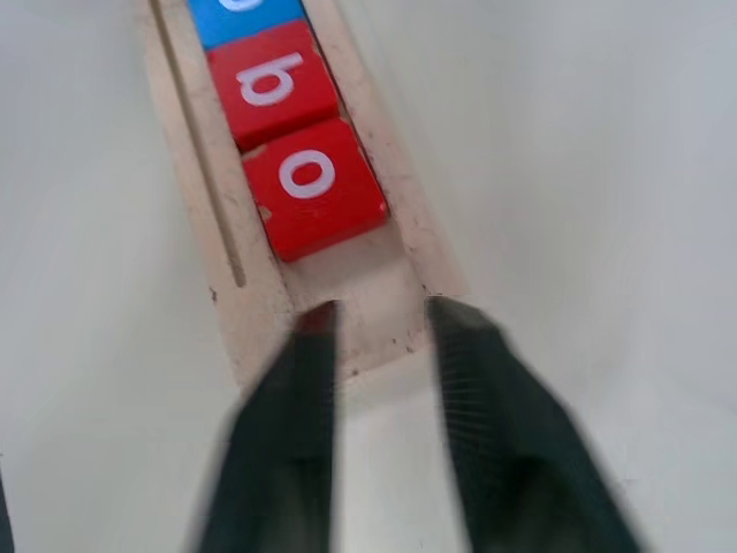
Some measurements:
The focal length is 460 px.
The image puts the point at (x=454, y=122) at a depth of 14.4 centimeters.
By my estimate, the point at (x=408, y=209) is 12.3 centimeters from the camera.
The scene depth at the point at (x=270, y=187) is 11.5 centimeters.
By my estimate, the point at (x=562, y=256) is 13.0 centimeters from the camera.
The straight-line distance between the point at (x=350, y=301) and the point at (x=161, y=48) is 9.6 centimeters.
Along the camera's viewing axis, the point at (x=374, y=120) is 13.1 centimeters out.
